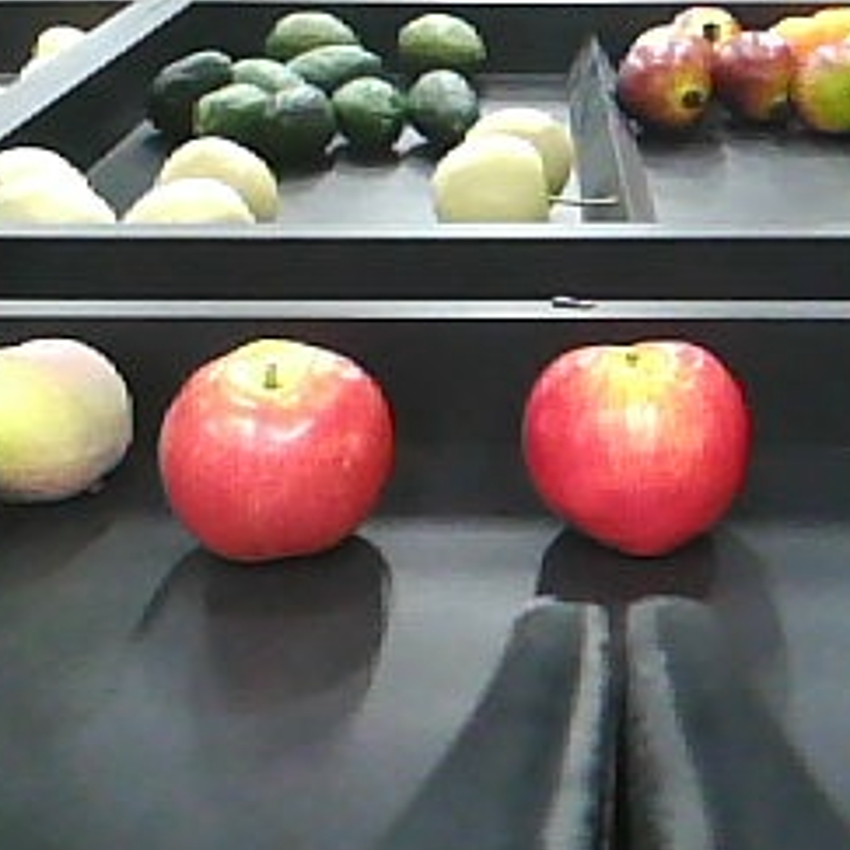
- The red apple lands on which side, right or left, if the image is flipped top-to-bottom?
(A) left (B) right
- (A)
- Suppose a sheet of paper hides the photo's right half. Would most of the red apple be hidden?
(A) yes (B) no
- (B)
